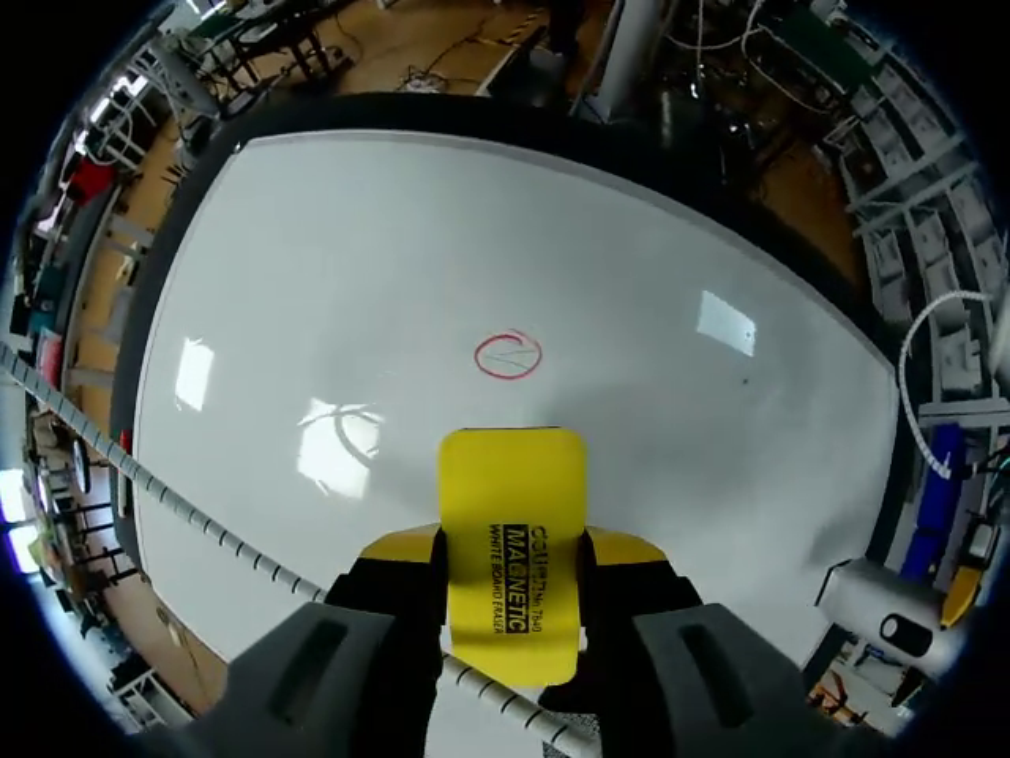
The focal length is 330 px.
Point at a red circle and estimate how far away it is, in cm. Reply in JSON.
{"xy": [510, 357], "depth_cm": 19.7}
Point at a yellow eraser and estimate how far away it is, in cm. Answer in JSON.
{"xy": [510, 536], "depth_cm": 9.5}
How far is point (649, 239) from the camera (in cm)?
20.6
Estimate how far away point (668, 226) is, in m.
0.207
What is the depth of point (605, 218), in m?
0.206
